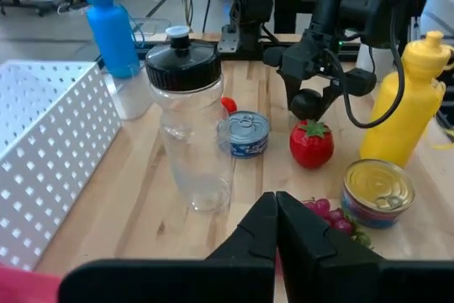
If someone wants to set a spoon beside the black lid on the side opposite the gripper, which side, right or left, in the camera's view should they use?
Left.
Suppose a hand presses on the camera-view right side of the black lid and shoves it sideways; will the black lid go away from the gripper or toward the gripper?
Away from the gripper.
